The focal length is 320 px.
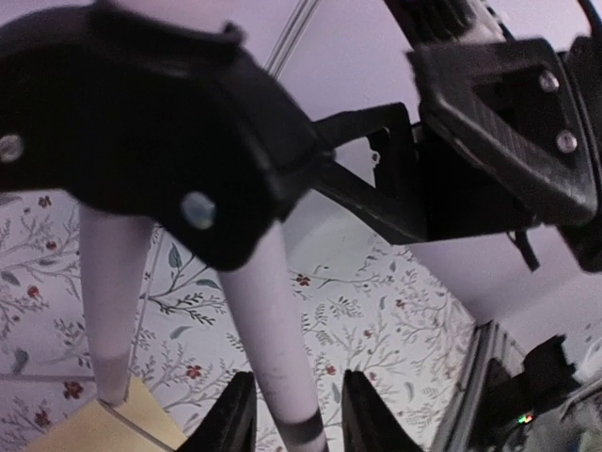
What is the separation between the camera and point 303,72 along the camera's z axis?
2.212 ft

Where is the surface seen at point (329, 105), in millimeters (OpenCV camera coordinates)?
(67, -251, 662)

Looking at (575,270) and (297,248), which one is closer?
(297,248)

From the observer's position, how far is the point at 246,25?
0.562 m

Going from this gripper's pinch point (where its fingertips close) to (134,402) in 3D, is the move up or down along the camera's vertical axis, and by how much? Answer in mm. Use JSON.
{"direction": "down", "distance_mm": 88}

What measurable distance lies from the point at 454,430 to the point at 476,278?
0.331 meters

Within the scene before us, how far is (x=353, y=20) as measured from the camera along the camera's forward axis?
57.0cm

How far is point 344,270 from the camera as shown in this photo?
1.320ft

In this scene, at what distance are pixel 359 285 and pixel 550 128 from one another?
1.218 feet

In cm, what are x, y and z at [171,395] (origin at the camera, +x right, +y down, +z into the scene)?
(-10.2, 13.9, 22.0)

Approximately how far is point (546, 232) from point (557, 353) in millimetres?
252

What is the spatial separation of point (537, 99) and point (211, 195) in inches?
4.16

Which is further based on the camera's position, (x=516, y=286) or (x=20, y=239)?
(x=516, y=286)

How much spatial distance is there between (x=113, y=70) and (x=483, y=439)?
501 millimetres

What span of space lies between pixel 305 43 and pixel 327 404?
2.254 feet

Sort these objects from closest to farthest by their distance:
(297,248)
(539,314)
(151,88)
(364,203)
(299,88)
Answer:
(151,88) < (364,203) < (297,248) < (539,314) < (299,88)

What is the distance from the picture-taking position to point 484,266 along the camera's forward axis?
0.550 m

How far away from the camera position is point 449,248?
0.585 metres

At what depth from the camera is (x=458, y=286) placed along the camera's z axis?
1.945 ft

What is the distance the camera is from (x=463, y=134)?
2.28 inches

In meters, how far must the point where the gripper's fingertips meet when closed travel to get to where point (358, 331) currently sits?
0.296

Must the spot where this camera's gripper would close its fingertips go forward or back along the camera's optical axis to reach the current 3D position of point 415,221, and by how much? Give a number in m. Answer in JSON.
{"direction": "forward", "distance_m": 0.043}

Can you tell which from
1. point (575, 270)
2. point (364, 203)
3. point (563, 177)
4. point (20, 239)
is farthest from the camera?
point (575, 270)

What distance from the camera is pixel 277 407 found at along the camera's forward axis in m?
0.072

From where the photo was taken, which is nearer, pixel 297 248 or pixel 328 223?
pixel 328 223

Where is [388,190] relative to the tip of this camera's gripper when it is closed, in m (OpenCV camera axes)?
(0.039, -0.066, 0.044)

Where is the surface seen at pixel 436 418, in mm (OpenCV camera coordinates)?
(172, 244, 322)
